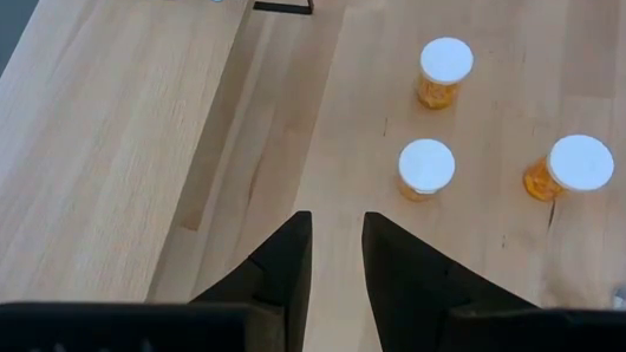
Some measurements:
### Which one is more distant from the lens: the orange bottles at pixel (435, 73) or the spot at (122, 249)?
the orange bottles at pixel (435, 73)

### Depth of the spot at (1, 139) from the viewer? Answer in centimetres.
approx. 28.7 cm

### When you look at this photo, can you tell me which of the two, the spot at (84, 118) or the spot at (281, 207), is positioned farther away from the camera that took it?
the spot at (281, 207)

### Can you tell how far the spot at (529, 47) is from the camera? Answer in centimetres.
approx. 40.3 cm

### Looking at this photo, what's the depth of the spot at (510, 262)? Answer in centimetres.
approx. 35.2 cm

